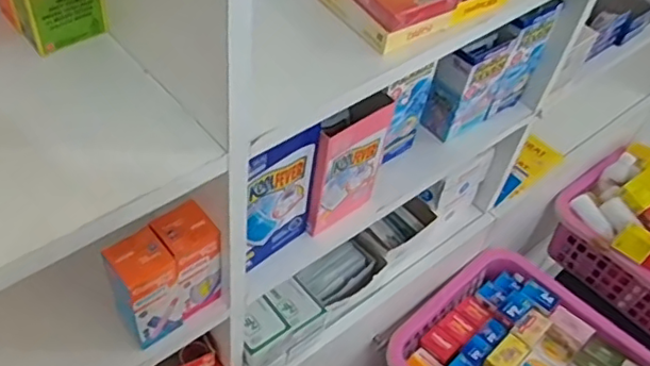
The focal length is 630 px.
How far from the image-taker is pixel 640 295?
3.669 feet

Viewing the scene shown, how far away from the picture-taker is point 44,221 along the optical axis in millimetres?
397

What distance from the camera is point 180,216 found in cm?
54.1

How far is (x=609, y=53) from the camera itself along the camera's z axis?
97.4 cm

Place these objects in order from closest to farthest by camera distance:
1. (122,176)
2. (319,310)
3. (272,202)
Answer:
(122,176), (272,202), (319,310)

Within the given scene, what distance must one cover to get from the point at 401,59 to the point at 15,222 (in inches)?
13.14

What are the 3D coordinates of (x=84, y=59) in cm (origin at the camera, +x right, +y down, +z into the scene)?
(-19.7, -10.1, 50.3)

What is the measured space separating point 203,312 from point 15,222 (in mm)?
243

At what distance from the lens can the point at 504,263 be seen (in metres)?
1.062

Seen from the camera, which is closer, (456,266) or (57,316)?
(57,316)

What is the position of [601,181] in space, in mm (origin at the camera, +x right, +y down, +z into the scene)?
(511, -2, 1219)

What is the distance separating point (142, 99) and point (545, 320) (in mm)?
758

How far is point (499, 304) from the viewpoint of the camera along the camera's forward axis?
40.67 inches

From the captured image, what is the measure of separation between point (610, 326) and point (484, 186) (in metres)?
0.280

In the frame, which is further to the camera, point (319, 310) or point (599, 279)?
point (599, 279)

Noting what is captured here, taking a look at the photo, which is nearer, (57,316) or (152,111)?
(152,111)

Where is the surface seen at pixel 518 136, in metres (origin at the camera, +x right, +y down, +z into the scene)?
(0.262, -0.063, 0.888)

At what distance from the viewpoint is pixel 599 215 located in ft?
3.799

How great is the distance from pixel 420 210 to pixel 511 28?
1.001 feet

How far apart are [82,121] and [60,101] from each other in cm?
3.0

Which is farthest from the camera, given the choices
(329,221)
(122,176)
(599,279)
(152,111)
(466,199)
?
(599,279)

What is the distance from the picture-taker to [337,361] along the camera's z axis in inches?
43.59

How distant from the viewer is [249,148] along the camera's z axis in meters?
0.464
